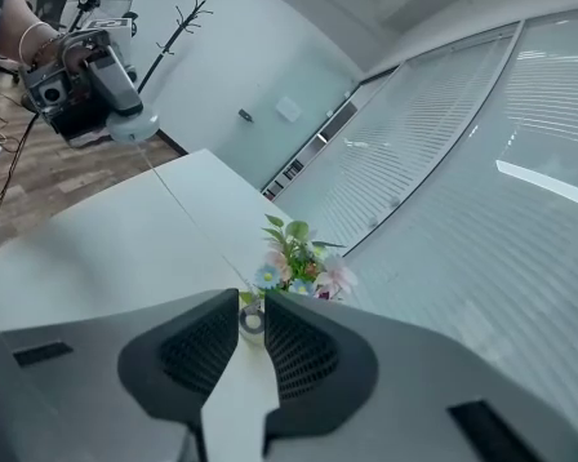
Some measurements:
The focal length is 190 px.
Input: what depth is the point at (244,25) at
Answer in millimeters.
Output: 1474 mm
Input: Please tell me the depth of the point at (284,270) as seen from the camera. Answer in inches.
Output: 11.6 in
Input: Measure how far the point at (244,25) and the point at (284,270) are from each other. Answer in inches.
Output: 109.0 in
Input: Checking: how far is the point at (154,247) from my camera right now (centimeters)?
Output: 28.0 cm
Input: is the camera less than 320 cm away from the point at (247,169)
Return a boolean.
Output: True
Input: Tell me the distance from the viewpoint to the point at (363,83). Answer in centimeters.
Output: 192.4 cm
